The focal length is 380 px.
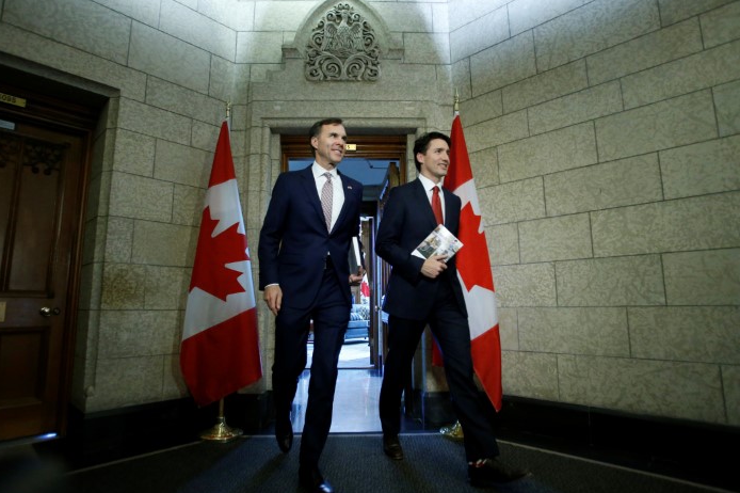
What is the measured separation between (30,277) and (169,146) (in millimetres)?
1153

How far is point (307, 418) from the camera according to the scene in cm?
151

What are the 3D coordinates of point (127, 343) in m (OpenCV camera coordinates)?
(-1.47, 0.58, 2.18)

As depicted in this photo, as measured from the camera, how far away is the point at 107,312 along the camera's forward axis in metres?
2.13

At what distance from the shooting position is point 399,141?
3059 mm

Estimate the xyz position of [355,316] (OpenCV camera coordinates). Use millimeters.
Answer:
(-353, 1608, 8610)

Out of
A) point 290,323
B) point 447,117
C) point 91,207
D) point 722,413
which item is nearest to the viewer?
point 290,323

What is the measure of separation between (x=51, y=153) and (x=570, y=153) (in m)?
3.28

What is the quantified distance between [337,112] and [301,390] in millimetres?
2516

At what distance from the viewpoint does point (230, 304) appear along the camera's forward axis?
7.33ft

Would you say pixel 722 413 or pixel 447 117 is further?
pixel 447 117

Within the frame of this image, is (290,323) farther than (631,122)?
No

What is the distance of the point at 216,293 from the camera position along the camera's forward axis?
224 centimetres

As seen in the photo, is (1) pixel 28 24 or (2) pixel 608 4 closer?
(1) pixel 28 24

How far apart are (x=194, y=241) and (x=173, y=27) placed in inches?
58.9

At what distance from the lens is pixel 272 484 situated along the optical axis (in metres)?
1.59

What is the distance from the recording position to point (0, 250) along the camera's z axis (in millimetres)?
2083

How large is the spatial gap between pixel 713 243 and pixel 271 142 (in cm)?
274

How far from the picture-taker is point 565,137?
252 cm

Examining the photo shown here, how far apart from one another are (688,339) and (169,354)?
2946mm

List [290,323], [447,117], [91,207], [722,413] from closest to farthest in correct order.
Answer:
[290,323] < [722,413] < [91,207] < [447,117]

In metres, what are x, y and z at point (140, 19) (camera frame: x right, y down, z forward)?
(-1.52, -1.49, 2.44)

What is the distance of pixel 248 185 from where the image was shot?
2.70 m
